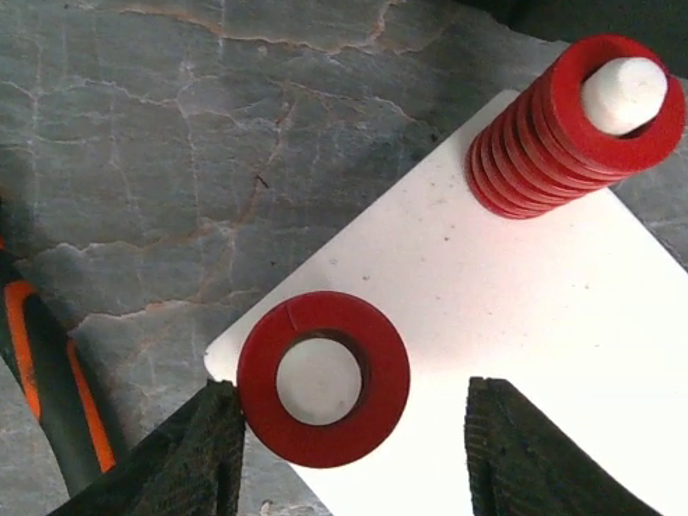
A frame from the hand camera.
Give me the depth of the spot at <55, 44>. Answer in inches. Answer in a sentence.
=> From the lens, the spot at <55, 44> is about 7 inches away.
depth of the spot at <432, 228>
Answer in inches. Answer in a sentence.
=> The spot at <432, 228> sits 6 inches from the camera.
Depth to the spot at <211, 386>, please. Answer in inches. Answer in a sentence.
=> The spot at <211, 386> is at a depth of 4 inches.
Estimate depth: the spot at <487, 362>. Answer in inches. Answer in a sentence.
=> The camera is separated from the spot at <487, 362> by 6 inches.
